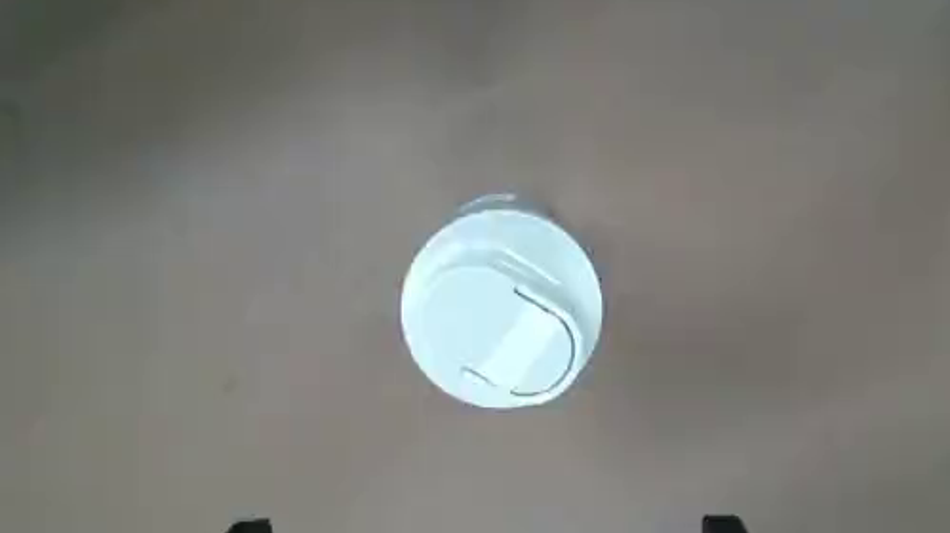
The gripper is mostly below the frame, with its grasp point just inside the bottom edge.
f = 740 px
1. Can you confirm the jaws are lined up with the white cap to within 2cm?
No.
